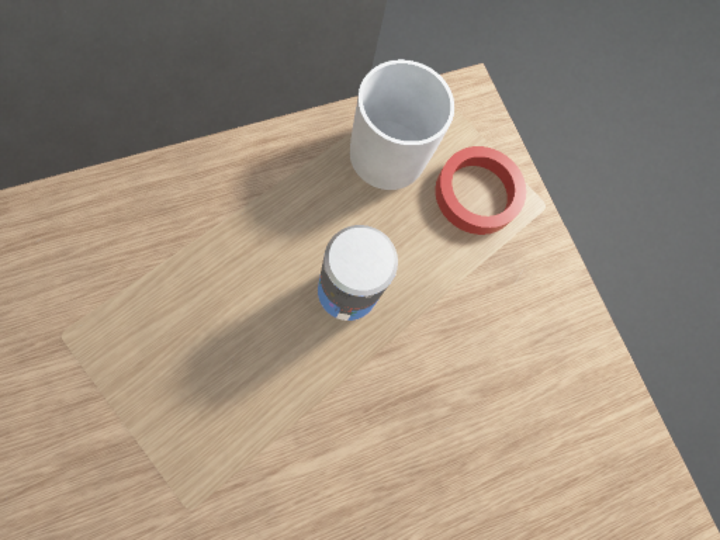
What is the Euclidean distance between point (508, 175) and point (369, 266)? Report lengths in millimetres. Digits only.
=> 258
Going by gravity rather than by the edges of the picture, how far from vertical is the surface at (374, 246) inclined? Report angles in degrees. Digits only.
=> 90
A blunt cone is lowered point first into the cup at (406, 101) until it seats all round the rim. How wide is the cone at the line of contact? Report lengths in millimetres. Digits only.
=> 91
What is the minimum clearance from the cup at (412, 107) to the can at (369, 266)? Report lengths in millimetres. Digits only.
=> 96
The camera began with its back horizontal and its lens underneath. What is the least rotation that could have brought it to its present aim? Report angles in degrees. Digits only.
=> 18
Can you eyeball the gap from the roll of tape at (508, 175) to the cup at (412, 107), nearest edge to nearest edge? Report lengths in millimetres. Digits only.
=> 19
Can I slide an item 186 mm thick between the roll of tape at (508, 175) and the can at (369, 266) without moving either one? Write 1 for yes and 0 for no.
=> 0
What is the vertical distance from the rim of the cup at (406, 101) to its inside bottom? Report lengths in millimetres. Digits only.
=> 104
